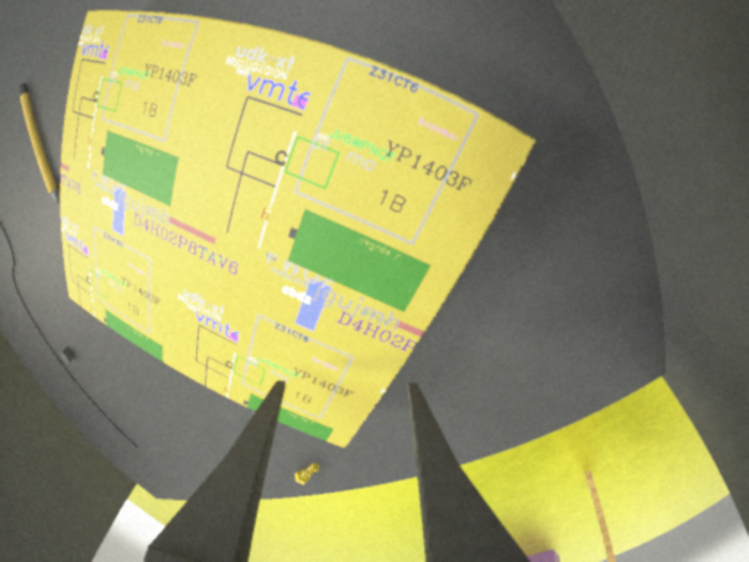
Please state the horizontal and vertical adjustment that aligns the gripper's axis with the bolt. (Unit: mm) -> left: 50 millimetres, down: 172 millimetres
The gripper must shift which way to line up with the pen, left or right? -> left
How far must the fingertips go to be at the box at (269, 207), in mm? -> 84 millimetres
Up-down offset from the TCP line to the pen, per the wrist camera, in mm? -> up: 139 millimetres
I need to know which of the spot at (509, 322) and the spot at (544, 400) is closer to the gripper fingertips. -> the spot at (509, 322)
